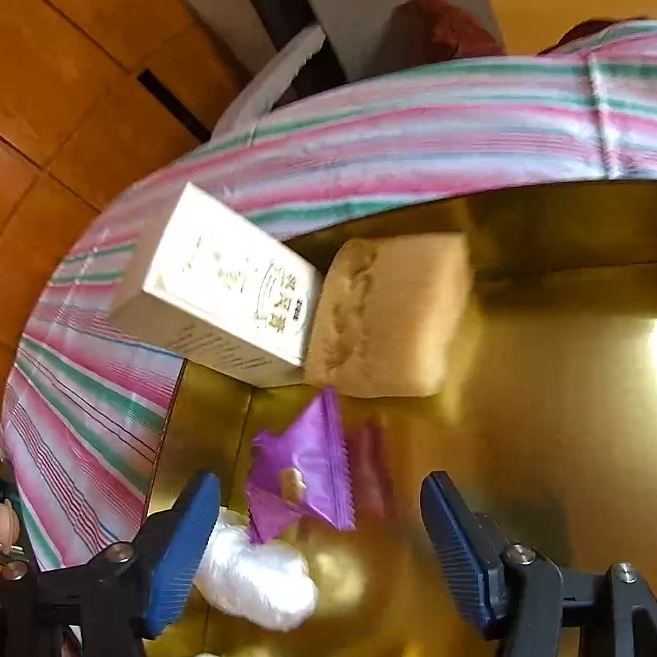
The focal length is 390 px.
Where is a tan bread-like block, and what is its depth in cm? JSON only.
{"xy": [392, 300], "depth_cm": 14.1}
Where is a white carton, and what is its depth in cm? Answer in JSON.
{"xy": [212, 291], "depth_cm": 13.8}
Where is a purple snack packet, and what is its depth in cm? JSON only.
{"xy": [298, 472], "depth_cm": 14.1}
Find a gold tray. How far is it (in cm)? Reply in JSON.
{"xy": [628, 405], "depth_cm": 11.4}
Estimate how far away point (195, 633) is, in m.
0.16
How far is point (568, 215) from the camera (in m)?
0.12
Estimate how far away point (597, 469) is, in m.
0.11
